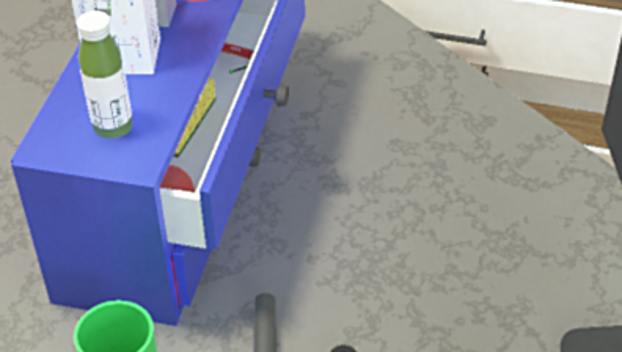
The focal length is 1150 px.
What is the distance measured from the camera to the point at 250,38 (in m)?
1.503

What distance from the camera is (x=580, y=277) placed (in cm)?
137.1

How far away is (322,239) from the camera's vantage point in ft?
4.660

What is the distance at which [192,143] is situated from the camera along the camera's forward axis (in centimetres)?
136.4

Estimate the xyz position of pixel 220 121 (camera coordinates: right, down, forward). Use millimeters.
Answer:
(-109, -66, 1391)

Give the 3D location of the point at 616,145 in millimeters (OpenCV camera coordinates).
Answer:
(345, -35, 1305)

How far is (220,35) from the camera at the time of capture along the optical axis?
1.340 m

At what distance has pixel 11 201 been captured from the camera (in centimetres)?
147.5

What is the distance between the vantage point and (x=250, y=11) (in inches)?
60.53

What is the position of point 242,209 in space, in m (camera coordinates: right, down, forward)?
(-0.087, 0.043, 1.458)

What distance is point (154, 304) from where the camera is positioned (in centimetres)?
130.9

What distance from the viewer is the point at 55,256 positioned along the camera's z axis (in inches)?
50.74
